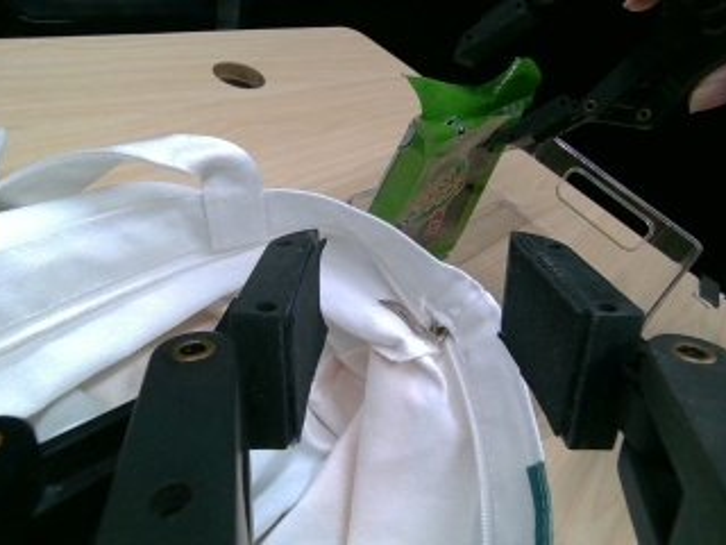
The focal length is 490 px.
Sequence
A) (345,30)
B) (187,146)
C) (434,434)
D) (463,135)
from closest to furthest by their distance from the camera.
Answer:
(187,146) < (434,434) < (463,135) < (345,30)

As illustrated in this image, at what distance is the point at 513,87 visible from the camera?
262mm

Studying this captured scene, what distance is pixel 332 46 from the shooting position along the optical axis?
59.4 cm

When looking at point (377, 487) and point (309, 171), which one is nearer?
point (377, 487)

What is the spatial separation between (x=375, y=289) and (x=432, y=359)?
0.138 feet

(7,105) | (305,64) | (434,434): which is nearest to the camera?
(434,434)

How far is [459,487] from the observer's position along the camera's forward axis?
198 mm

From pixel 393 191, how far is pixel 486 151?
7.0cm

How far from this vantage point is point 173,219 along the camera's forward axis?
202 mm

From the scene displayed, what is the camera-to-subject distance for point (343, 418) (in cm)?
24.6

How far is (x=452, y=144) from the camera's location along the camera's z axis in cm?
23.8

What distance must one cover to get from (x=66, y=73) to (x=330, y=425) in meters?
0.346

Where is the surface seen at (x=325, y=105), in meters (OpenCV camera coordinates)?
(-0.036, -0.165, 0.488)

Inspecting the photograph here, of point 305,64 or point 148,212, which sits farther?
point 305,64

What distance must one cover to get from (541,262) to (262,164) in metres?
0.328

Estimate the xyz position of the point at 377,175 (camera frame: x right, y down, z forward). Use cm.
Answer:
(1.4, -8.5, 43.4)

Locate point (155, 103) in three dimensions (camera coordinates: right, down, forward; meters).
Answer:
(-0.166, -0.136, 0.400)

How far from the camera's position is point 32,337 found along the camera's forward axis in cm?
17.8

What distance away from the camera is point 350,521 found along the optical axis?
8.06 inches

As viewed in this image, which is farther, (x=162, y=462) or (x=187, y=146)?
(x=187, y=146)

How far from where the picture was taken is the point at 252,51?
0.517 m

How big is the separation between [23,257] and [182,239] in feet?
0.178
